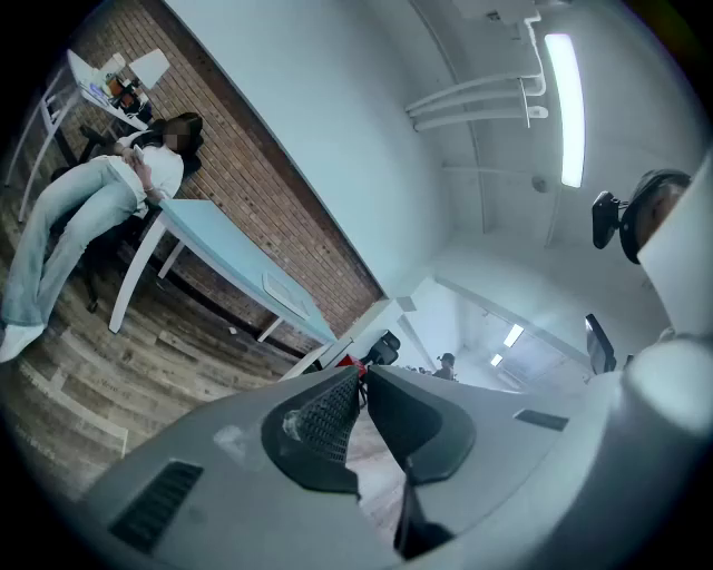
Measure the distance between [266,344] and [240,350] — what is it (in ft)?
1.45

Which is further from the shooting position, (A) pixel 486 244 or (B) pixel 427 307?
(B) pixel 427 307

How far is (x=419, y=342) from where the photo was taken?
343.6 cm

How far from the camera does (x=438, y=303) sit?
10.423 ft

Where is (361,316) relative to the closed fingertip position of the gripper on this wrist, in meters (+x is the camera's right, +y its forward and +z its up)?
(0.034, 2.292, -0.411)

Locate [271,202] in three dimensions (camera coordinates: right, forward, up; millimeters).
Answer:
(-741, 1257, 704)

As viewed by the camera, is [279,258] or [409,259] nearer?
[279,258]

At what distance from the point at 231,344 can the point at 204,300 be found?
486mm

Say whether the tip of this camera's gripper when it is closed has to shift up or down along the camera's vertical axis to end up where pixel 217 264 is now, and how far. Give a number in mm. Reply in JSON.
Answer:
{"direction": "up", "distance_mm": 138}

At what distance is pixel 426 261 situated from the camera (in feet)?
8.07

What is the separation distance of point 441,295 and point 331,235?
8.279 feet

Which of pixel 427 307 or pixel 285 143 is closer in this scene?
pixel 285 143

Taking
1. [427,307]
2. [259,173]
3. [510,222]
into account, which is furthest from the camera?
[427,307]

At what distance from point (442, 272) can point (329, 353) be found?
1.95 meters

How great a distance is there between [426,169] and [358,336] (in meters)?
2.34

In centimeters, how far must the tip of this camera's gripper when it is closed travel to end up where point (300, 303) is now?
100.6

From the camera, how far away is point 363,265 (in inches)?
81.40

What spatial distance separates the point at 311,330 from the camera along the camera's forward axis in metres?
1.01

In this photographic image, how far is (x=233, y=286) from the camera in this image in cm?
135.6

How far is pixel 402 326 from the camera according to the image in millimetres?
2965

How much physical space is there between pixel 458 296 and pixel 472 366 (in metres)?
3.34

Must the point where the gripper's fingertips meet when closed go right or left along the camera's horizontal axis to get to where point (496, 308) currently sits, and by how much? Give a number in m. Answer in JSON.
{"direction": "right", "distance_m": 1.648}

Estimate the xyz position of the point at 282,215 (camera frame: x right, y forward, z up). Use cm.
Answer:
(-67.1, 135.4, 61.3)

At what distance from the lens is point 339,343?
7.143 feet

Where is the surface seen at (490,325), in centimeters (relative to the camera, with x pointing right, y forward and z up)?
(336.7, 359.8, -104.8)

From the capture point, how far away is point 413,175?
1716mm

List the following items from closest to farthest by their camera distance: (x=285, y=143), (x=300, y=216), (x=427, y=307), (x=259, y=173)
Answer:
(x=285, y=143)
(x=259, y=173)
(x=300, y=216)
(x=427, y=307)
